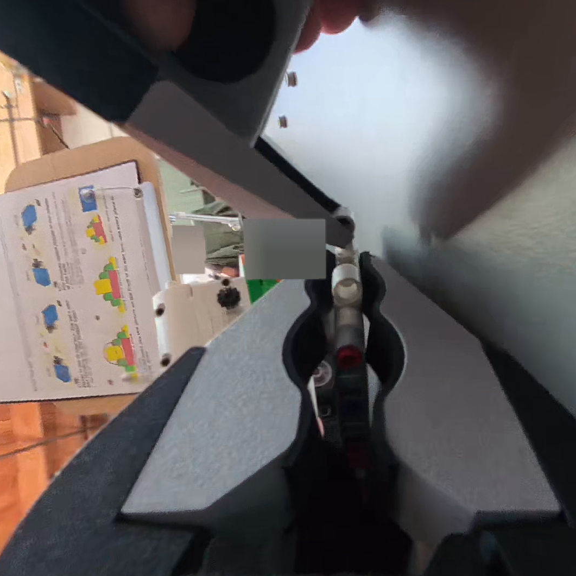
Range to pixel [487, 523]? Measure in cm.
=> 5.8 cm
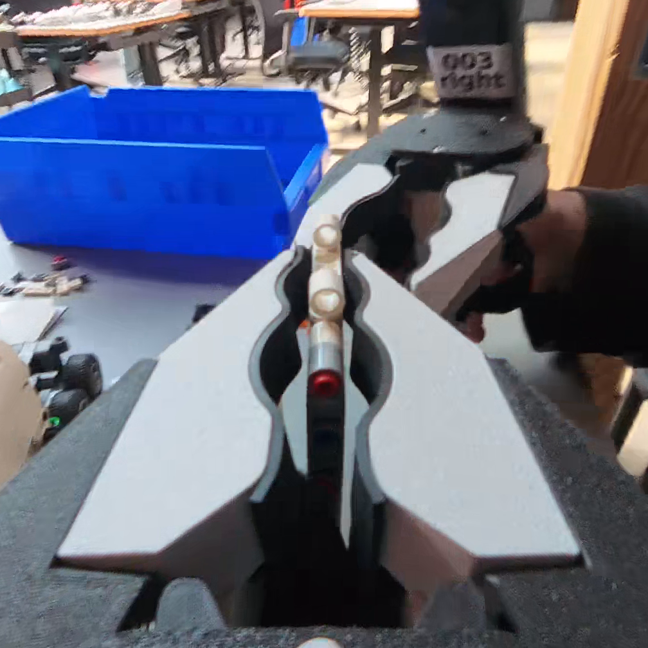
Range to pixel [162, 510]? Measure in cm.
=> 7.0 cm
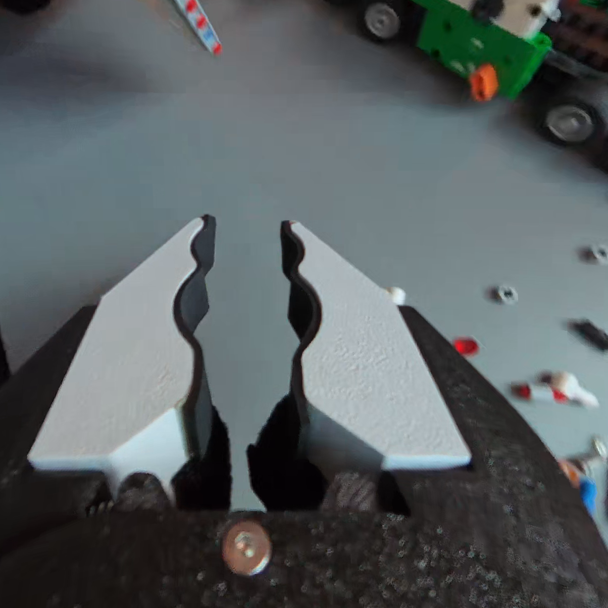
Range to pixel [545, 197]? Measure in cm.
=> 20.9 cm
